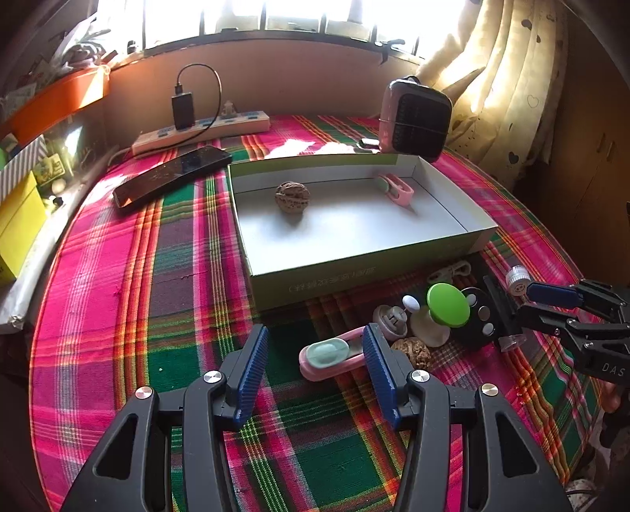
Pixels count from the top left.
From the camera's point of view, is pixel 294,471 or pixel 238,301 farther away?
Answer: pixel 238,301
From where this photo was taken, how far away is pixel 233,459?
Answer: around 9.2 cm
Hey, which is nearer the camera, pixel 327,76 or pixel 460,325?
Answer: pixel 460,325
